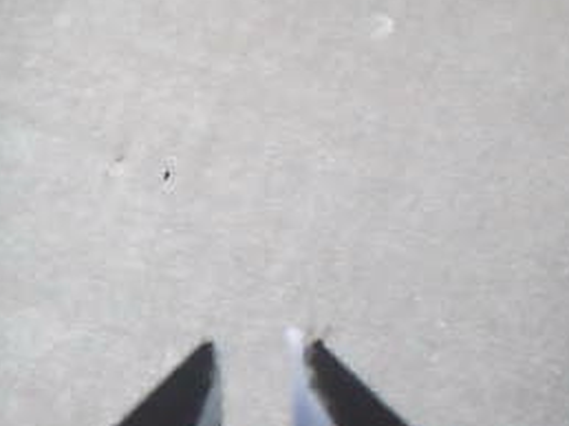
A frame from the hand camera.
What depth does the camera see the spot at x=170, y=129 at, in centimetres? Roughly 46.5 cm from the viewpoint.
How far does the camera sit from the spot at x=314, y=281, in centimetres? The spot at x=314, y=281 sits about 43.4 cm away.
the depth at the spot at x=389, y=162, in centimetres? Looks like 45.6 cm.
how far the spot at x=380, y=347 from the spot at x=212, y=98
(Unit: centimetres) Somewhere around 14.3 cm.
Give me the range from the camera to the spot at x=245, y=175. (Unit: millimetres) It's roughly 455 mm from the lens.
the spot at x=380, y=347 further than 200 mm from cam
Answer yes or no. Yes.
